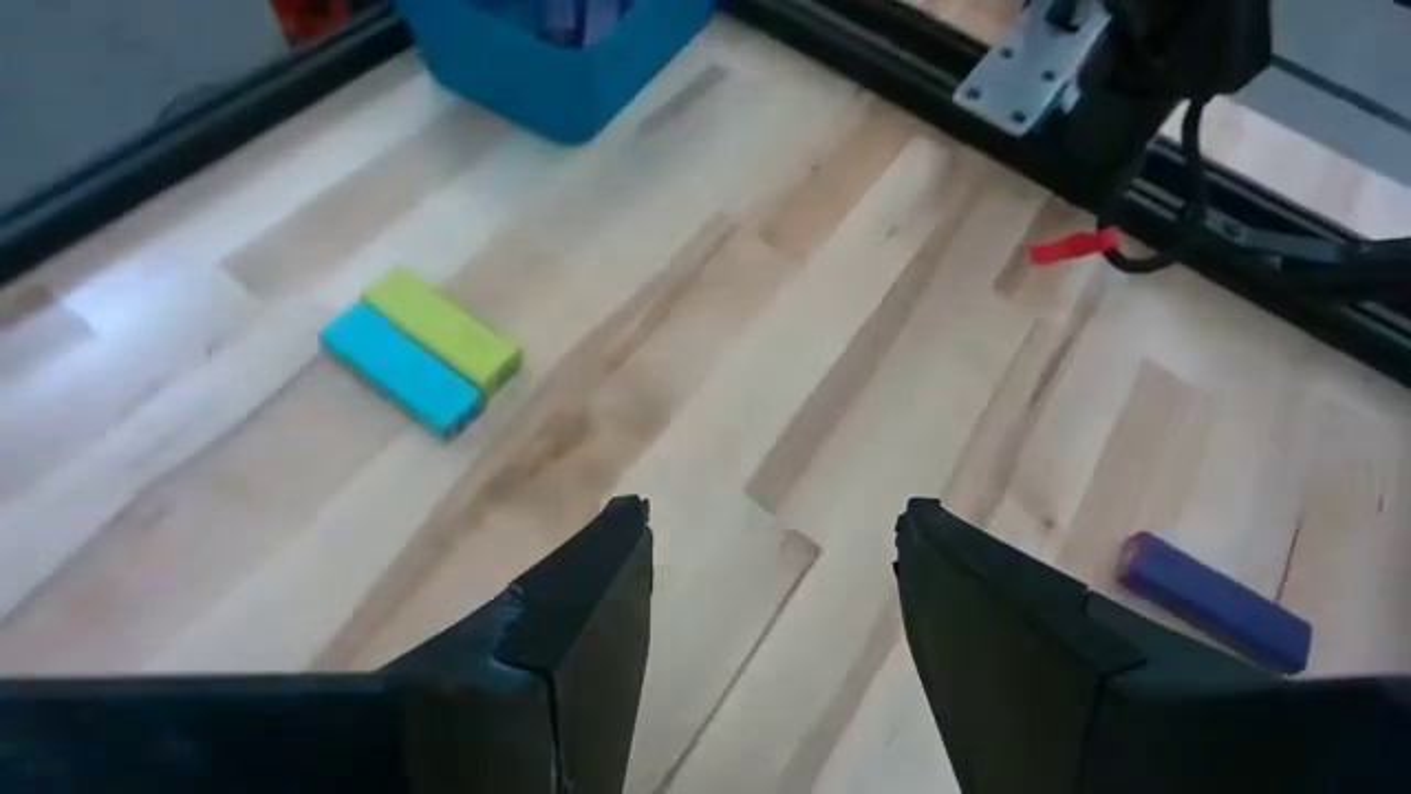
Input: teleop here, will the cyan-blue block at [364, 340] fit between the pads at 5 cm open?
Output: yes
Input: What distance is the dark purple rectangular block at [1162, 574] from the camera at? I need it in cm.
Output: It's about 30.4 cm away.
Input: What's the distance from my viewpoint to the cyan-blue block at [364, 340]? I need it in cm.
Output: Close to 31.0 cm.
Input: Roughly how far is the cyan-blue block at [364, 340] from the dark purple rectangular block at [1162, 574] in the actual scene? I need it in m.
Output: Around 0.360 m, point to point.
